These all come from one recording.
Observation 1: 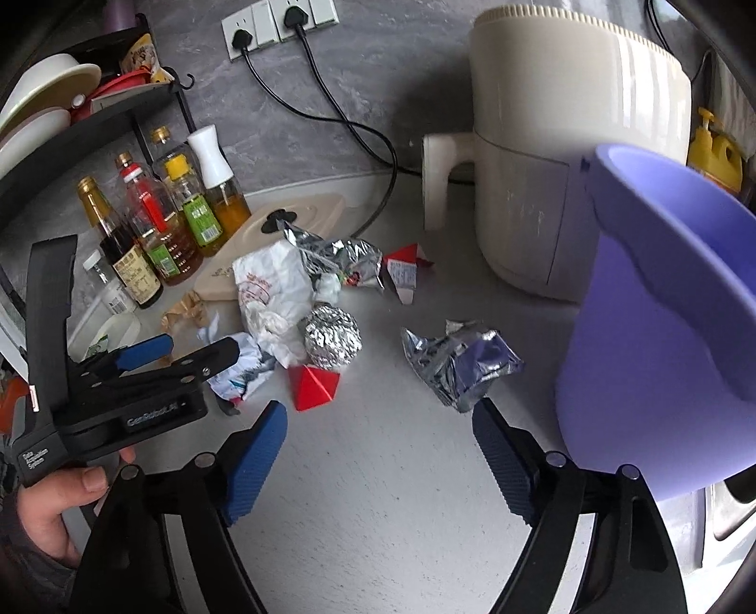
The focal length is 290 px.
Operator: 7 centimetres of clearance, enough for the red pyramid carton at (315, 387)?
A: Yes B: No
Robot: A
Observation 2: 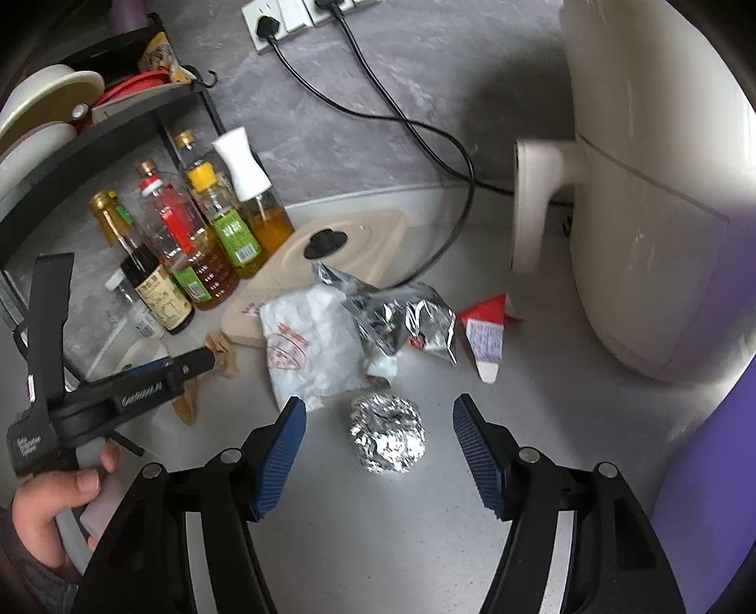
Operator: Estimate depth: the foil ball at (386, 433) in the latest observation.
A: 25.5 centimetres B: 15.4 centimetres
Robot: B
